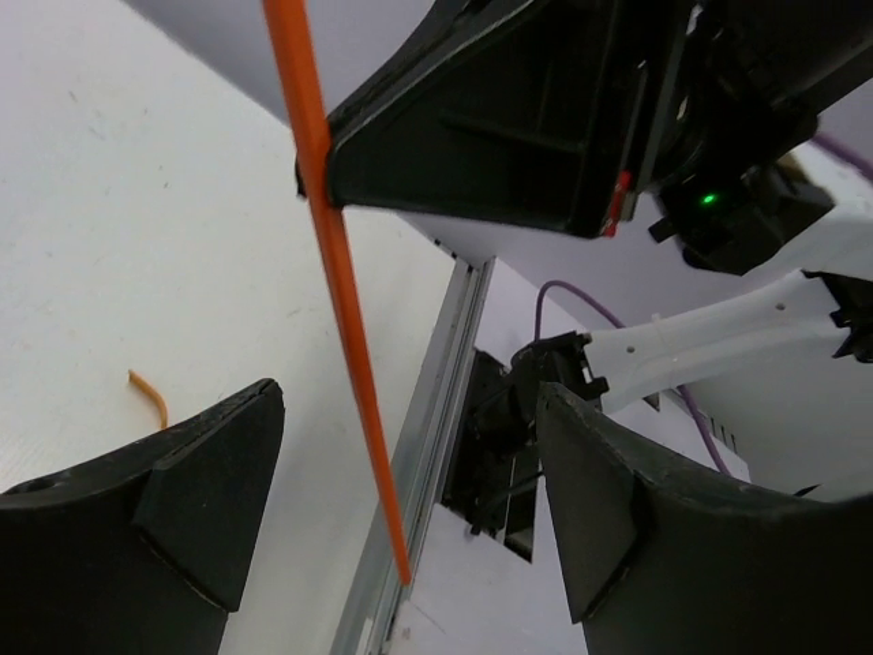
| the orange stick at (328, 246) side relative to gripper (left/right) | Left. |
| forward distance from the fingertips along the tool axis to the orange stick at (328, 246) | 11 mm. |
